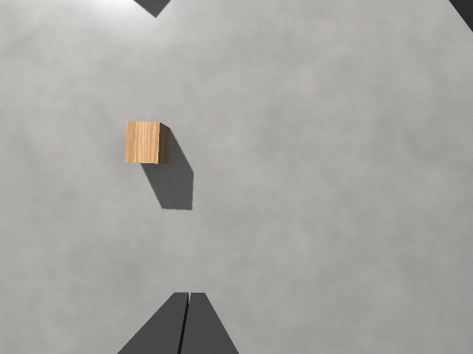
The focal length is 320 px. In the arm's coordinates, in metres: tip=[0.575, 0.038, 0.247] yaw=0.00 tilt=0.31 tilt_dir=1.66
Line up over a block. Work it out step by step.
Block: pixel (147, 142)
Spot straight below the gripper: (222, 206)
Error right in the image: about -0.070 m
Error up in the image: about 0.064 m
Image right, in the arm's axes = (cos(yaw), sin(yaw)) = (cos(0.00), sin(0.00)) = (1.000, 0.000)
Image up, in the arm's axes = (-sin(yaw), cos(yaw)) = (0.000, 1.000)
Move = error right * image right + error up * image up = -0.070 * (1.000, 0.000) + 0.064 * (0.000, 1.000) = (-0.070, 0.064) m
New position = tip + move = (0.575, 0.038) + (-0.070, 0.064) = (0.505, 0.102) m
Distance to move = sqrt((-0.070)^2 + 0.064^2) = 0.095 m
Lined up already (within 0.02 m)? 0.095 >= 0.02, so no
